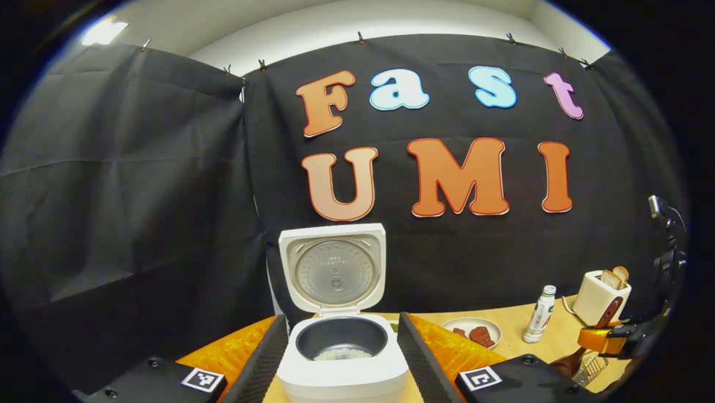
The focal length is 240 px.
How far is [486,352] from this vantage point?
3.06 inches

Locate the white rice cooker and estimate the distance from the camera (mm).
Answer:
(343, 378), 261 mm

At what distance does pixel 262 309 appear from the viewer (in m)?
0.941

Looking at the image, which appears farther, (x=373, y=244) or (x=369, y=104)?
(x=369, y=104)

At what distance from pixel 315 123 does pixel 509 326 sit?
1.172 m

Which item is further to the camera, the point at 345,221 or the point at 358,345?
the point at 345,221

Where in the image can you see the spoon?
(569, 361)

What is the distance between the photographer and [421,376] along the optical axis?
0.265 ft

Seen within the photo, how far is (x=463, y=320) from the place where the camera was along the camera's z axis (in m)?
0.615

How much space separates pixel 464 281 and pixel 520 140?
62.0 centimetres

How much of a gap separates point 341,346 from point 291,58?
57.92 inches

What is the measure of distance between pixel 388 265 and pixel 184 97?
3.943 feet

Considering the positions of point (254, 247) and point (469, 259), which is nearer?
point (469, 259)

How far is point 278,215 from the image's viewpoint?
1.076m

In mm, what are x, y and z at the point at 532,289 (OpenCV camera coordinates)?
(682, 350, 645)

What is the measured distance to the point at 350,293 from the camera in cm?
54.2

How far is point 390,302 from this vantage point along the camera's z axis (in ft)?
2.840

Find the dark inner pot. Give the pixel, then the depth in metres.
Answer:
(340,339), 0.521 metres

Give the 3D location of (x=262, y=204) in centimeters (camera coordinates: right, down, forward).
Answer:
(-47.2, 0.7, 108.8)

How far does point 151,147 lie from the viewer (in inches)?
22.17
